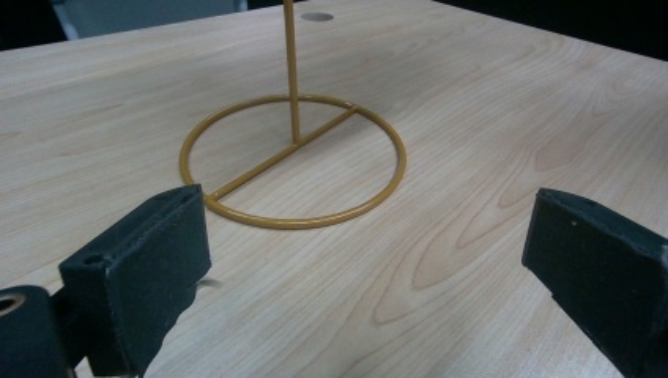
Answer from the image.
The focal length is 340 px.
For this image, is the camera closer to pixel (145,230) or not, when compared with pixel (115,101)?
Yes.
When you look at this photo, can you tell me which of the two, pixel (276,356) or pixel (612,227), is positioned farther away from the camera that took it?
Between pixel (276,356) and pixel (612,227), the object deeper in the scene is pixel (276,356).
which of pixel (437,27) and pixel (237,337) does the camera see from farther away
In this photo, of pixel (437,27) and pixel (237,337), the more distant one is pixel (437,27).
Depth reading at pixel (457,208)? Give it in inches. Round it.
Measured from the camera, pixel (457,208) is 8in away.
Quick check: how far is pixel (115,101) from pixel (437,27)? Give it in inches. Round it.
The 3D distance between pixel (115,101) and pixel (437,27) comes to 17in.
